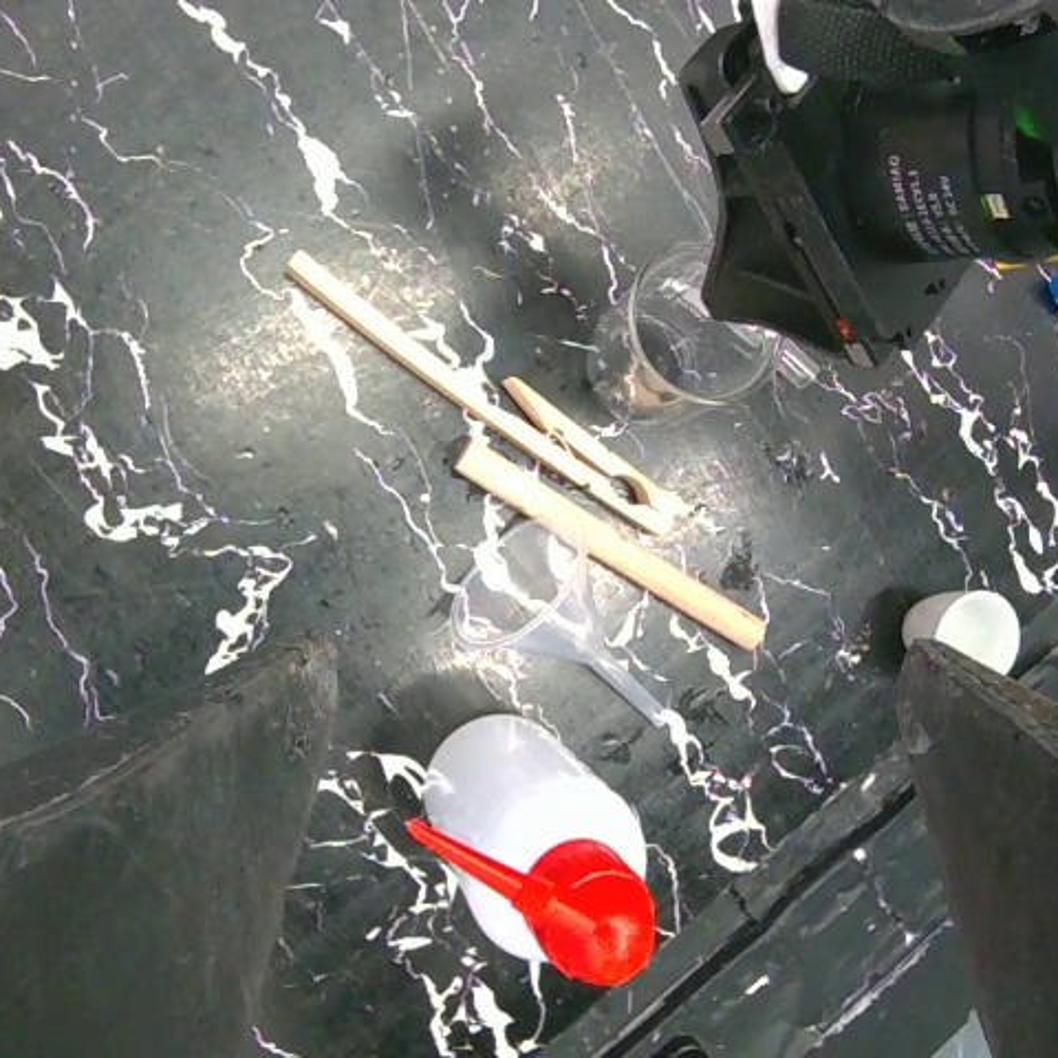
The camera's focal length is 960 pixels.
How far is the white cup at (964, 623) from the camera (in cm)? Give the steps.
Real span ≈ 4.9 cm
Endpoints: (910, 608), (1018, 639)
Span in the image = √((1018 − 910)² + (639 − 608)²) = 112 px
Distance from the camera = focal length × real span ÷ span in the image = 960 × 4.9 ÷ 112 = 42.0 cm
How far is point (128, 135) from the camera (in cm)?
33.1
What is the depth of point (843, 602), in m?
0.444
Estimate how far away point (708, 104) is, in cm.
23.8
